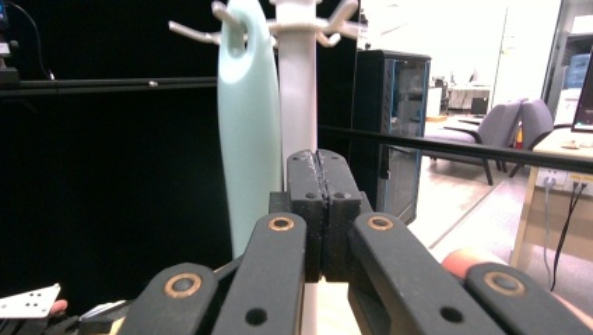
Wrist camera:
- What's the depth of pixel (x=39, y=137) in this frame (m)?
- About 0.93 m from the camera.
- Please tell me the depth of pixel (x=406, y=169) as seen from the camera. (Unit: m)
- It's about 1.88 m away.
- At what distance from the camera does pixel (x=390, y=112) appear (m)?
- About 1.51 m.
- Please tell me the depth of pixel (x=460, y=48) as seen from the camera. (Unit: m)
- 4.12 m from the camera.
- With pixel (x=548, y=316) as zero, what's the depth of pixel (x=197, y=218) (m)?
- Pixel (x=197, y=218) sits 1.30 m further back.
